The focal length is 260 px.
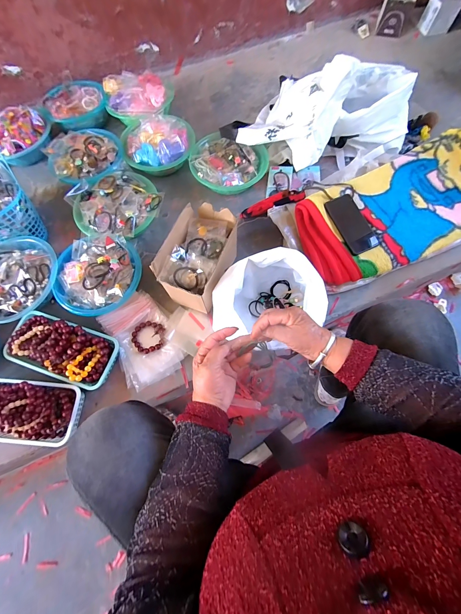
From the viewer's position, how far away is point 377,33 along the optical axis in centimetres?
115.6

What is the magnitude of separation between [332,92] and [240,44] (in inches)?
28.95

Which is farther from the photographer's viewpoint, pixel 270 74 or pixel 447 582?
pixel 270 74

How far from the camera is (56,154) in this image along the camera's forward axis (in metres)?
0.835

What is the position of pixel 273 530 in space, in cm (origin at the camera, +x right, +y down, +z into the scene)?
(3.7, 19.5, 22.6)

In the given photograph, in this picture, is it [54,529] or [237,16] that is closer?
[54,529]

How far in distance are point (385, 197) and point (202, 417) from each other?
0.751m

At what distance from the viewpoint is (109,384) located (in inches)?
25.58

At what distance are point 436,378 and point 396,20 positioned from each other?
1.592 m

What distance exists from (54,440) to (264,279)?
629mm

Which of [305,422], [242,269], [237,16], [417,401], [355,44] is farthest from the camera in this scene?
[355,44]

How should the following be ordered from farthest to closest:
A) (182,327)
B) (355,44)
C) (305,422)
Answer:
(355,44)
(305,422)
(182,327)

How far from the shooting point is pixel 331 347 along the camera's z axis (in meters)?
0.369

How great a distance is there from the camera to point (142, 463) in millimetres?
360

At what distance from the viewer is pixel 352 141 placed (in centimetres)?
84.5

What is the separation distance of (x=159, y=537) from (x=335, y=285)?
2.046 feet

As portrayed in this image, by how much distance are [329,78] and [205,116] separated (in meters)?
0.474

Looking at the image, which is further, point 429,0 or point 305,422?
point 429,0

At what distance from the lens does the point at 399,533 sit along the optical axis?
19.5cm

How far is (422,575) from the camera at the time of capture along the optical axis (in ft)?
0.557

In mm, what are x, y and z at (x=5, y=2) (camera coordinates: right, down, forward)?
(-676, -918, 781)

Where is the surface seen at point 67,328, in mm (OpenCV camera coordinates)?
(-378, 50, 600)

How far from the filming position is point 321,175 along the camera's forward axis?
896 millimetres
